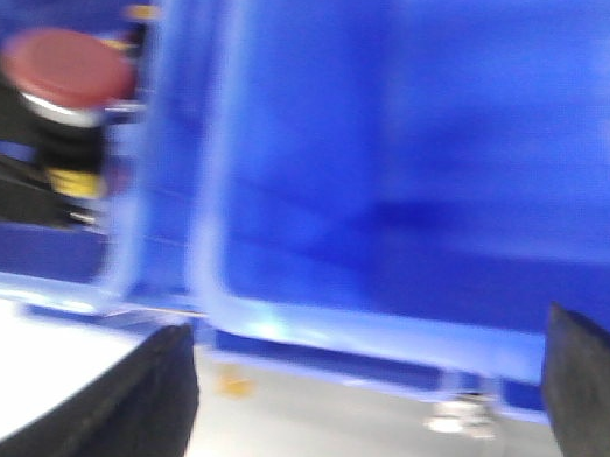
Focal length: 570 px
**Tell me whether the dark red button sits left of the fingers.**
Yes.

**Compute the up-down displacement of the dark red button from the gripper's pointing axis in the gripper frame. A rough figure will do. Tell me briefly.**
You need 46 millimetres up.

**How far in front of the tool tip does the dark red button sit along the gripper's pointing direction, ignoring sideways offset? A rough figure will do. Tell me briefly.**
99 millimetres along the approach axis.

